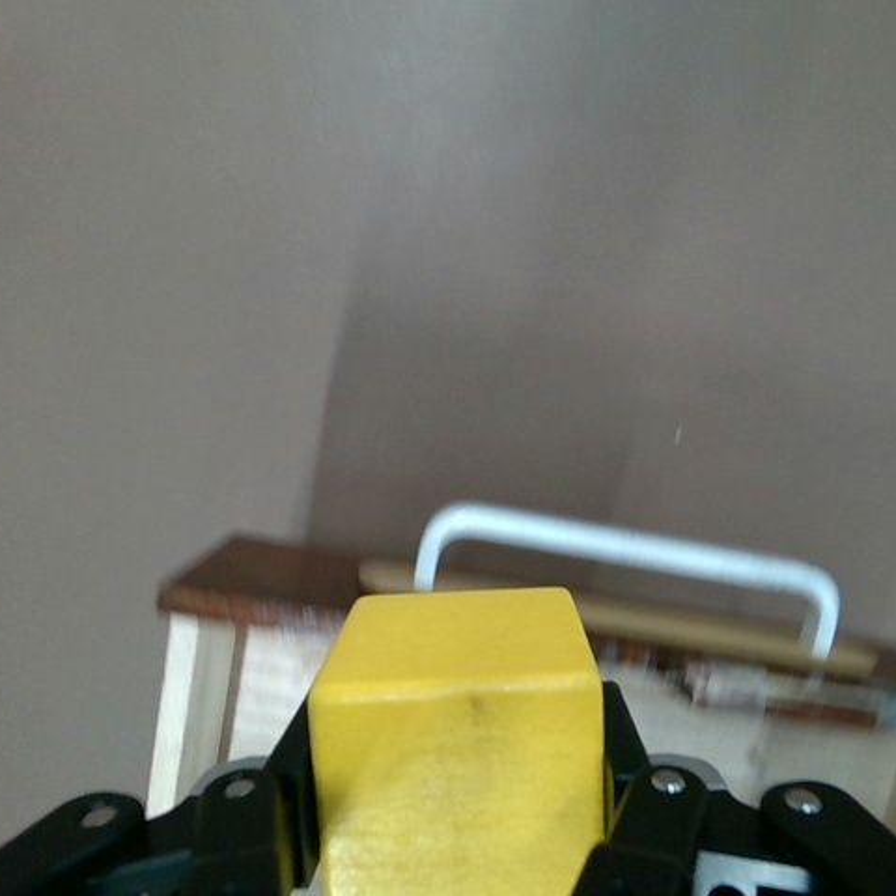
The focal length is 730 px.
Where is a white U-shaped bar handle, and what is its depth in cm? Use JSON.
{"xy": [491, 523], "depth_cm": 26.5}
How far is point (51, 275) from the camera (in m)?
0.38
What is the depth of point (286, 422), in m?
0.40
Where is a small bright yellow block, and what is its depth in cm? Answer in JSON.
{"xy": [458, 736], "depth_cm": 12.0}
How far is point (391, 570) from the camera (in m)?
0.28
